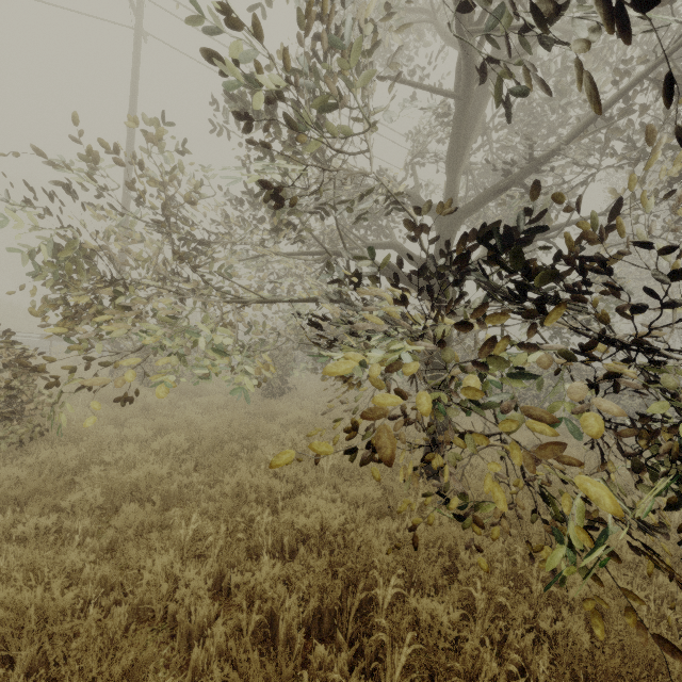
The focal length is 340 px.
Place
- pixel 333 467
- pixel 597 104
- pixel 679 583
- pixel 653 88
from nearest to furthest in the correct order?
1. pixel 597 104
2. pixel 679 583
3. pixel 653 88
4. pixel 333 467

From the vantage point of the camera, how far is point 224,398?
1114cm

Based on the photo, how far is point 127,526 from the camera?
14.6 feet

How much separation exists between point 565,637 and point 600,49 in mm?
10868

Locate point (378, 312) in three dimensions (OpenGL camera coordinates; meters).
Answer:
(0.46, 0.34, -4.14)

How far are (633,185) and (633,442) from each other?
47.7ft

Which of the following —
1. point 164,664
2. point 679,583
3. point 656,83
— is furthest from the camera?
point 656,83

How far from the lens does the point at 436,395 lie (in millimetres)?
2365

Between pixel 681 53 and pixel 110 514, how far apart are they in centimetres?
1236

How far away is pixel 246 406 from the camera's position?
34.1 feet

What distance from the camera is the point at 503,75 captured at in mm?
2285

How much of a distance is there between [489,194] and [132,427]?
814 cm

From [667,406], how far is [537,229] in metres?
1.30

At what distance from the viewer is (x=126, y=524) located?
4.20m

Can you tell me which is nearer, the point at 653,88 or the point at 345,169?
the point at 345,169

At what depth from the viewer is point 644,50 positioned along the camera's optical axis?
7.27 m

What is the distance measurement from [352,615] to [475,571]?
1708mm

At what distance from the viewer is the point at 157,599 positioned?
3.35m

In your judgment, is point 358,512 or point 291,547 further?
point 358,512

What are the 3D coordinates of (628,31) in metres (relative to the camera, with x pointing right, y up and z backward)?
(1.13, 1.22, -1.34)

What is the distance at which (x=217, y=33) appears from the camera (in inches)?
89.0

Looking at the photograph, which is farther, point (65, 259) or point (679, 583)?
point (65, 259)

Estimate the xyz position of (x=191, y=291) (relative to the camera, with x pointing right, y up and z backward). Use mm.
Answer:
(-2317, 767, -5277)
